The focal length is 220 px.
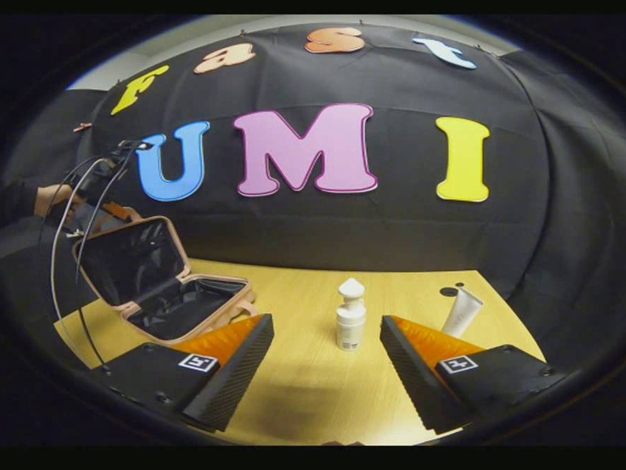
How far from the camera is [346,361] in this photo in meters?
0.29

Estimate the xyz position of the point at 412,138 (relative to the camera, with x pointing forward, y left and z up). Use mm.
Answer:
(419, -234, 270)

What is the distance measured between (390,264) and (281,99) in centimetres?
61.1

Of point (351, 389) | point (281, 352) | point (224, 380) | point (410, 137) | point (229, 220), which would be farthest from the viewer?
point (229, 220)

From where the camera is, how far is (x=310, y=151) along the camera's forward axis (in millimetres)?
480

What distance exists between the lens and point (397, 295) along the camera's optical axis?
48.5 centimetres

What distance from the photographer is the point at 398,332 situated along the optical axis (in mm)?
109

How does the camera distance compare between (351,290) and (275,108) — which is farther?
(275,108)

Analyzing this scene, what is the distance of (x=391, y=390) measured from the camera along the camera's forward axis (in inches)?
8.29

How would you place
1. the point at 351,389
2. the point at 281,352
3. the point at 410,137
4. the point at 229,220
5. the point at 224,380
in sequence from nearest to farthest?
the point at 224,380, the point at 351,389, the point at 281,352, the point at 410,137, the point at 229,220

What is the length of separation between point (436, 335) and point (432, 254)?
0.53 metres

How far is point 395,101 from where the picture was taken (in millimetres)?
381

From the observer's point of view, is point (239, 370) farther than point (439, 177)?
No

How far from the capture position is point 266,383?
0.24 metres

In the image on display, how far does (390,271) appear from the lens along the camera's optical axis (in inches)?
23.94

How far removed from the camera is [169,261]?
50.4 centimetres

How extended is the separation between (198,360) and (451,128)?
630 millimetres

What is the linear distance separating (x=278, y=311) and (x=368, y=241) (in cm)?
31.6

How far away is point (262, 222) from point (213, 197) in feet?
0.59

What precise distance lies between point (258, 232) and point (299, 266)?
0.566 feet

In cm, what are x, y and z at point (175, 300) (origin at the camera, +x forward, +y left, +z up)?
(45.0, 37.3, -19.0)

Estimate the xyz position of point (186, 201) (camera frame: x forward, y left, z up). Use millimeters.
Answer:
(610, 427, 133)
